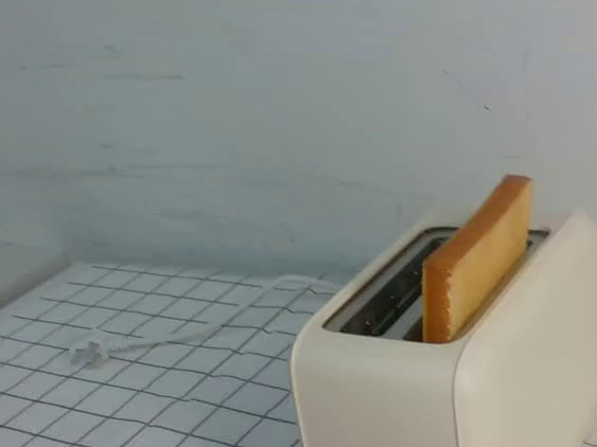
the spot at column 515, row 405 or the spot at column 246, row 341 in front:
spot at column 515, row 405
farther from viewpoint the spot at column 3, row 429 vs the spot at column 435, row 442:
spot at column 3, row 429
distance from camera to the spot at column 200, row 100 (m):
1.047
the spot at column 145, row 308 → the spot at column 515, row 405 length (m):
0.652
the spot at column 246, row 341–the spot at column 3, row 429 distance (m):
0.242
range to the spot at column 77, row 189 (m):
1.249
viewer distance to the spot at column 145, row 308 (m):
1.111
